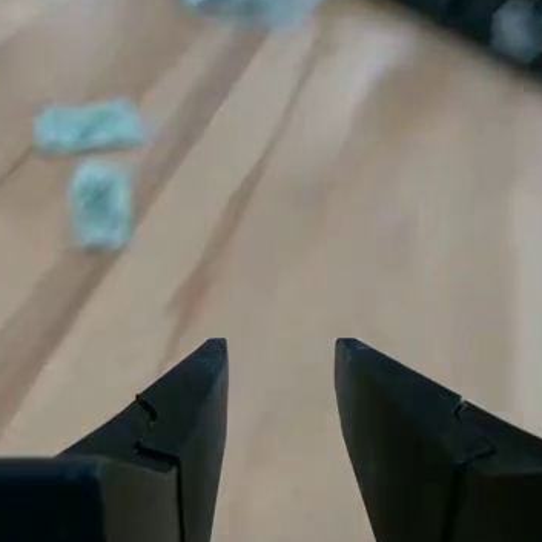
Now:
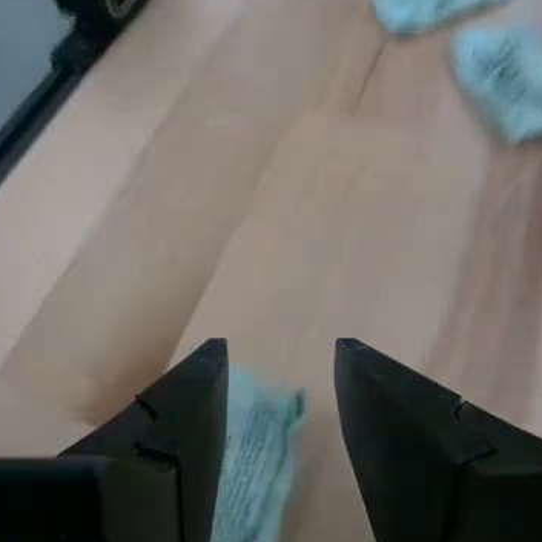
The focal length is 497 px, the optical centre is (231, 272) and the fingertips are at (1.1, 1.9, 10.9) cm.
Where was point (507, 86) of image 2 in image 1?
[95, 209]
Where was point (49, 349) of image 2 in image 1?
out of view
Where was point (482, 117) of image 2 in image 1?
[69, 226]
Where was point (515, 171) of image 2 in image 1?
[73, 267]
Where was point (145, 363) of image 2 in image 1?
out of view
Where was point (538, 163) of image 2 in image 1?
[92, 264]
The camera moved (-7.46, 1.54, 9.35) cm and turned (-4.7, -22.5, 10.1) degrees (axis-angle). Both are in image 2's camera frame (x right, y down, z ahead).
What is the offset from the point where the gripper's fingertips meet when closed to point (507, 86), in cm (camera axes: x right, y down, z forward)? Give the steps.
Match in image 1: (95, 209)
Lens distortion: small
Without the rotation = (95, 209) rotated by (4.7, 22.5, -10.1) degrees = (280, 177)
Shift in x = 280 − 507 = -227 px
Pixels from centre = 280 − 231 = 49 px
Depth = (focal length × move right − pixels from centre × move ahead) ÷ shift = (497 × (-7.46) − 49 × 9.35) ÷ (-227) = (-3707.62 − 458.15) ÷ (-227) = -4165.77 ÷ (-227) = 18.4 cm
Right of the camera ≈ 10.4 cm
Down from the camera ≈ -6.9 cm
Offset = (right, down, depth) − fingertips = (10.4, -6.9, 18.4) − (1.1, 1.9, 10.9) = (9.3, -8.8, 7.5) cm
Would the fingertips close on that exact spot? no
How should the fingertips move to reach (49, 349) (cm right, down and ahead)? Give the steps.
Match in image 1: out of view, so can't triangulate
Estimated depth ≈ 15.0 cm
Right of the camera = (x − centre x) × depth ÷ focal length = (49 − 231) × 15.0 ÷ 497 = -5.5 cm
Down from the camera = (y − centre y) × depth ÷ focal length = (349 − 272) × 15.0 ÷ 497 = 2.3 cm
Offset = (right, down, depth) − fingertips = (-5.5, 2.3, 15.0) − (1.1, 1.9, 10.9) = (-6.6, 0.4, 4.1) cm
Would the fingertips close on that exact spot? no
